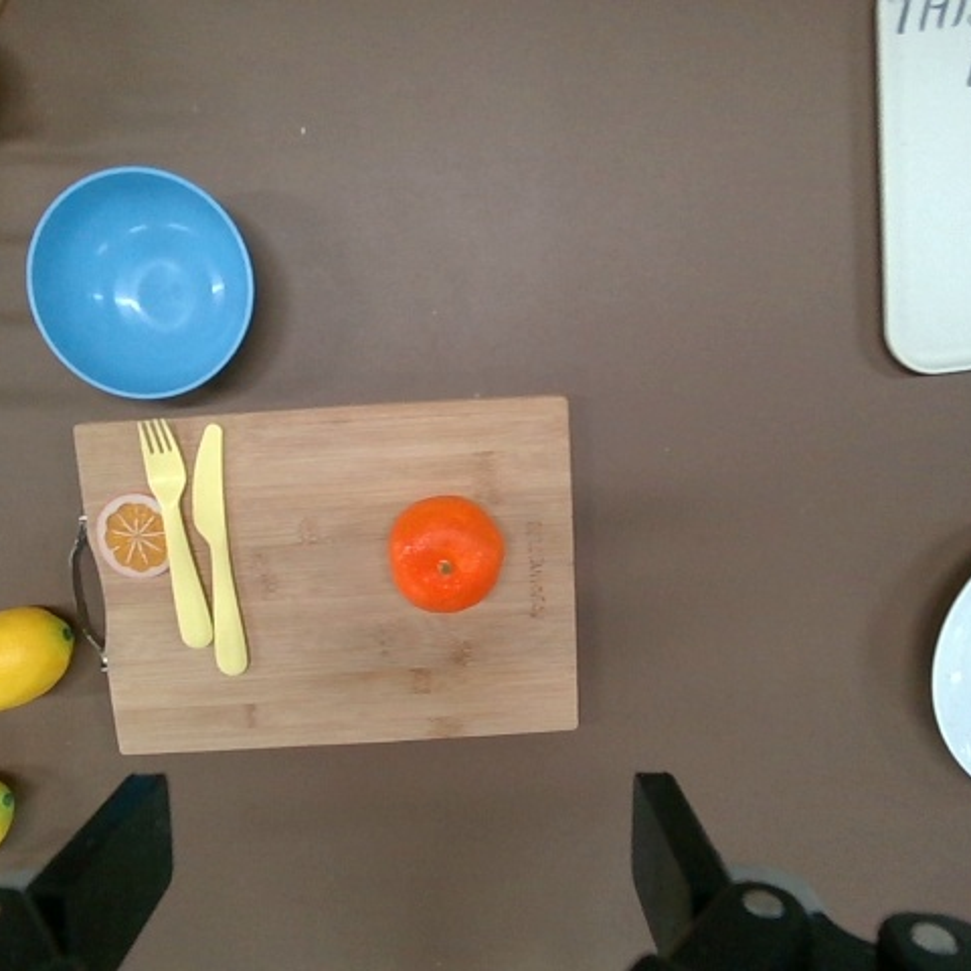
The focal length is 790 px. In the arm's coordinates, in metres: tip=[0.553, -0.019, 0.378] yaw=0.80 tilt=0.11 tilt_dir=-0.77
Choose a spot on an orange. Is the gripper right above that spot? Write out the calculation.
Orange: at (444, 541)
Spot straight below the gripper: (438, 479)
Offset right in the picture: about 0.004 m
Offset up in the picture: about -0.028 m
Picture right, in the arm's axes = (cos(yaw), sin(yaw)) = (cos(0.80), sin(0.80)) = (0.697, 0.717)
Picture up, in the arm's axes = (-sin(yaw), cos(yaw)) = (-0.717, 0.697)
Move = offset right * picture right + offset up * picture up = 0.004 * (0.697, 0.717) + (-0.028) * (-0.717, 0.697) = (0.023, -0.017) m
New position = tip + move = (0.553, -0.019) + (0.023, -0.017) = (0.576, -0.036) m
Distance to move = sqrt(0.023^2 + (-0.017)^2) = 0.029 m
Lined up (within 0.02 m)? 0.029 >= 0.02, so no
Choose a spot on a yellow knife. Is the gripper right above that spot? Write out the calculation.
Yellow knife: at (207, 490)
Spot straight below the gripper: (438, 479)
Offset right in the picture: about -0.154 m
Offset up in the picture: about -0.005 m
Picture right, in the arm's axes = (cos(yaw), sin(yaw)) = (cos(0.80), sin(0.80)) = (0.697, 0.717)
Picture up, in the arm's axes = (-sin(yaw), cos(yaw)) = (-0.717, 0.697)
Move = offset right * picture right + offset up * picture up = -0.154 * (0.697, 0.717) + (-0.005) * (-0.717, 0.697) = (-0.104, -0.114) m
New position = tip + move = (0.553, -0.019) + (-0.104, -0.114) = (0.449, -0.133) m
Distance to move = sqrt((-0.104)^2 + (-0.114)^2) = 0.154 m
Lined up (within 0.02 m)? 0.154 >= 0.02, so no
